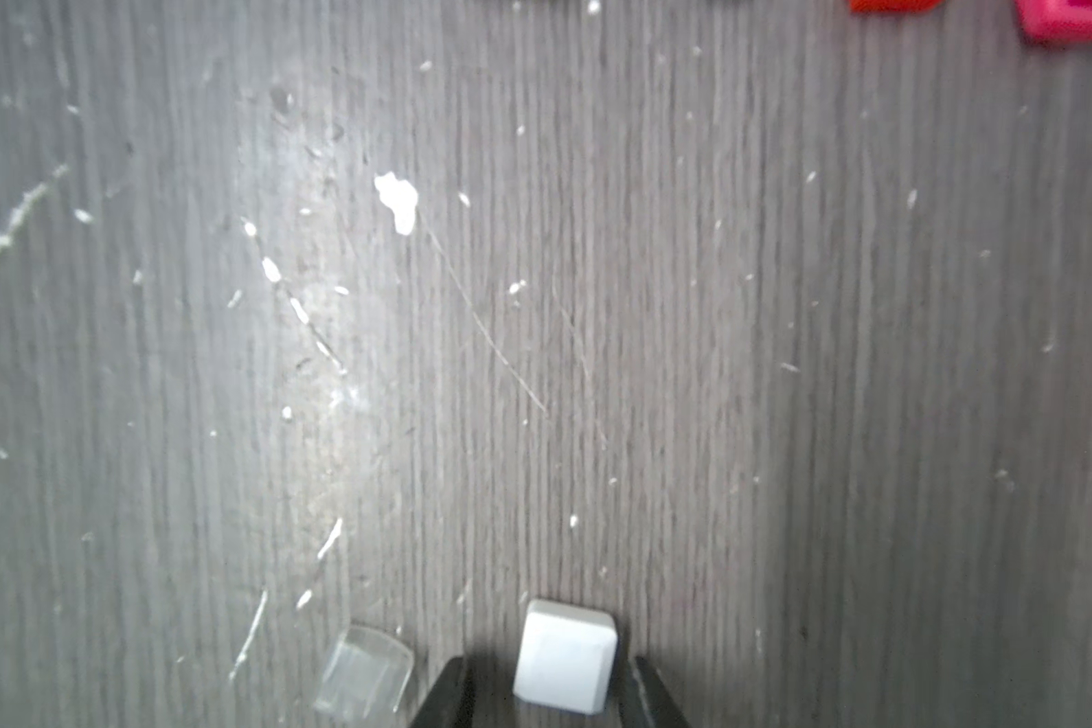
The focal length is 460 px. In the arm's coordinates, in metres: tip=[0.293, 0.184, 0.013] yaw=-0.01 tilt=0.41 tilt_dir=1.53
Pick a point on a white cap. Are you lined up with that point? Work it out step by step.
White cap: pixel (564, 660)
Spot straight below the gripper: (559, 679)
Gap right in the image ≈ 0.001 m
Gap up in the image ≈ 0.006 m
Image right, in the arm's axes = (cos(yaw), sin(yaw)) = (cos(-0.01), sin(-0.01)) = (1.000, -0.010)
Image up, in the arm's axes = (-sin(yaw), cos(yaw)) = (0.010, 1.000)
Move = gap right * image right + gap up * image up = 0.001 * (1.000, -0.010) + 0.006 * (0.010, 1.000) = (0.001, 0.006) m
New position = tip + move = (0.293, 0.184) + (0.001, 0.006) = (0.294, 0.190) m
Distance to move = sqrt(0.001^2 + 0.006^2) = 0.006 m
Lined up (within 0.02 m)? 0.006 < 0.02, so yes
